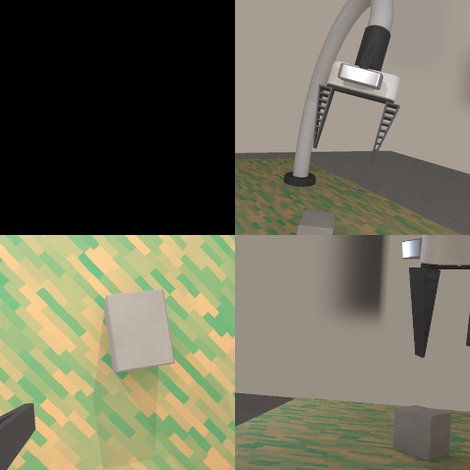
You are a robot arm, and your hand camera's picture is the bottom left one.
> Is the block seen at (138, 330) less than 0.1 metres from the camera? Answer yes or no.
no
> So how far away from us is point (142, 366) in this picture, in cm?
approximately 21.7 centimetres
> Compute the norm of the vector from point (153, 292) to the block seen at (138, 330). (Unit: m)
approximately 0.036 metres
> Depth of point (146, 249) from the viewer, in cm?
approximately 28.8 centimetres
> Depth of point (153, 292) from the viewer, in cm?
approximately 22.0 centimetres
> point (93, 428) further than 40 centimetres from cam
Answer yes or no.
no
